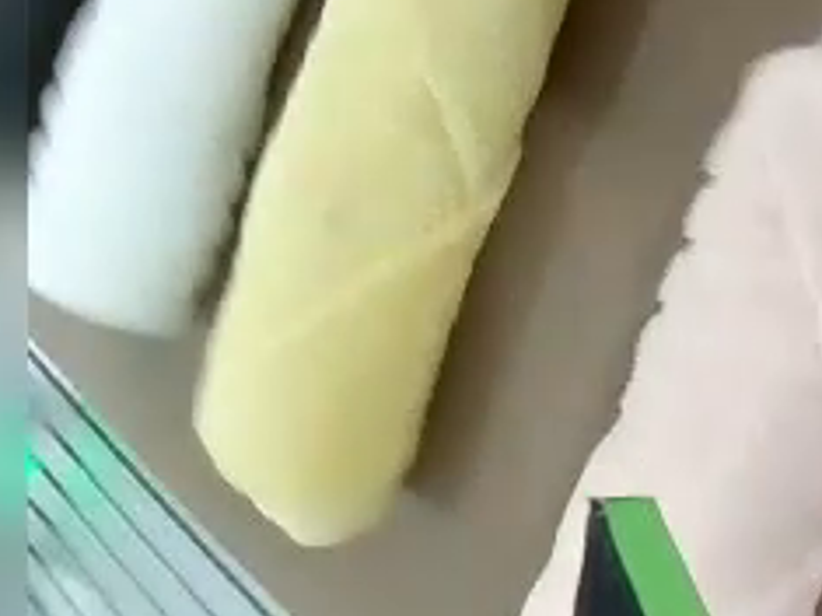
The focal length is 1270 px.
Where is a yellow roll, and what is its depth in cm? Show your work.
Pixel: (393, 152)
Endpoints: (259, 161), (481, 238)
Span in pixels = √((481 - 259)² + (238 - 161)²) = 235 px
Actual span ≈ 7.8 cm
Distance = focal length × actual span / span in pixels = 1270 × 7.8 / 235 = 42.2 cm
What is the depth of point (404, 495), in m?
0.454
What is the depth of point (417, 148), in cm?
39.7
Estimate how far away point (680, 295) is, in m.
0.313
